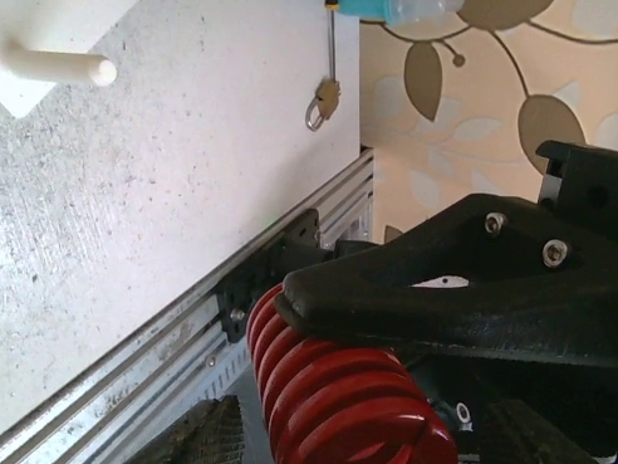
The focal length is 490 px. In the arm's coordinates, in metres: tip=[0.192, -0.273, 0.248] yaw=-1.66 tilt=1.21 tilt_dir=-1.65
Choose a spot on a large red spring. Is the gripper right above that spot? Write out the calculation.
Large red spring: pixel (361, 447)
Where the gripper would land: (368, 427)
Error right in the picture ~ -0.012 m
Error up in the picture ~ 0.008 m, after correcting for the viewing angle (in raw pixels, the point is below the landing spot)
Picture right, in the arm's axes = (cos(yaw), sin(yaw)) = (cos(-1.66), sin(-1.66)) = (-0.089, -0.996)
Picture up, in the arm's axes = (-sin(yaw), cos(yaw)) = (0.996, -0.089)
Move = error right * picture right + error up * picture up = -0.012 * (-0.089, -0.996) + 0.008 * (0.996, -0.089) = (0.009, 0.011) m
Target = tip + move = (0.192, -0.273) + (0.009, 0.011) = (0.201, -0.262) m
Distance to move = sqrt(0.009**2 + 0.011**2) = 0.014 m
Lined up (within 0.02 m)? 0.014 < 0.02, so yes
